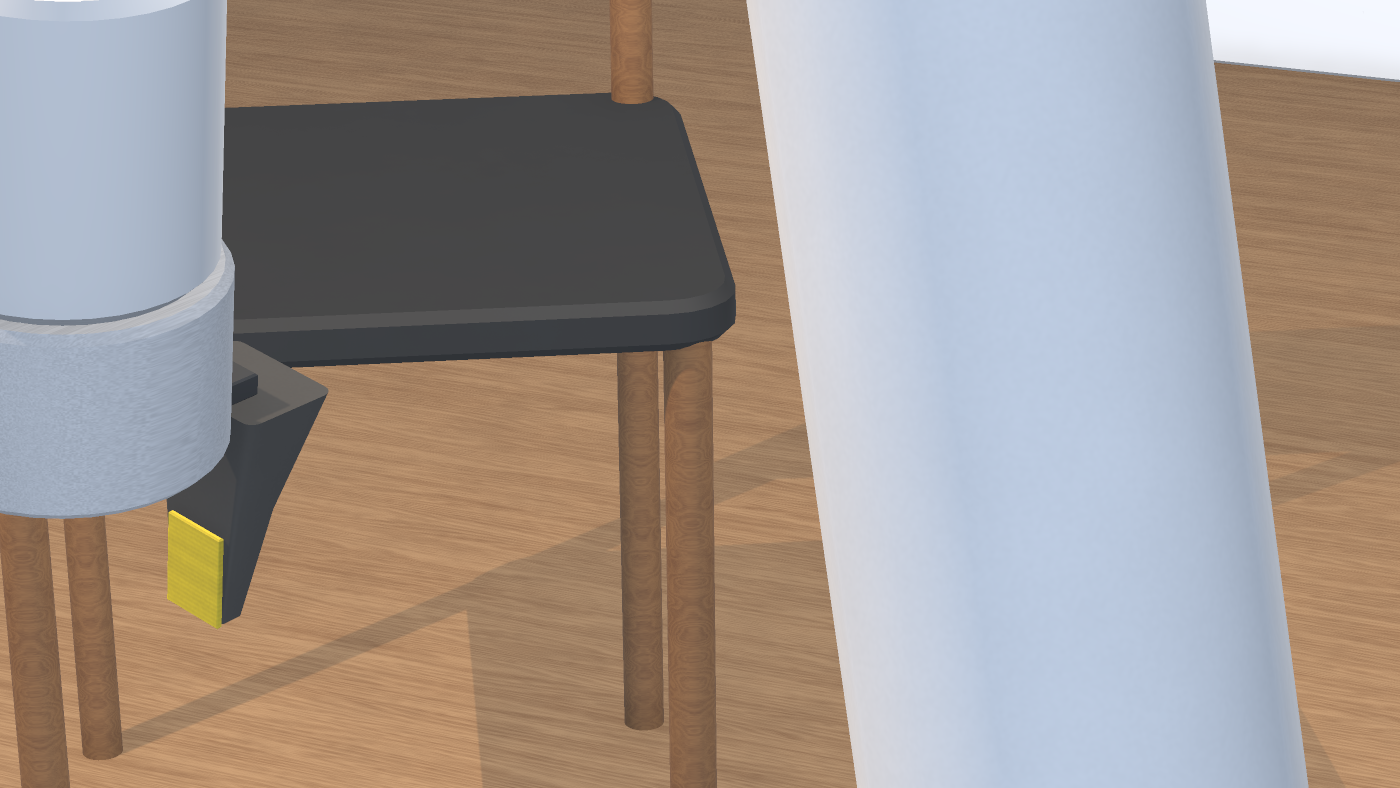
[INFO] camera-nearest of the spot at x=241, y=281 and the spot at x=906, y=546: The spot at x=906, y=546
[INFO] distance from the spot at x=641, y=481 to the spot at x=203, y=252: 1.70 metres
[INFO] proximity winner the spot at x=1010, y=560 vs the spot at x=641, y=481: The spot at x=1010, y=560
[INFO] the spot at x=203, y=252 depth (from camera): 0.77 metres
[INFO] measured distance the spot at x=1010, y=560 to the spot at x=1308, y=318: 2.99 metres
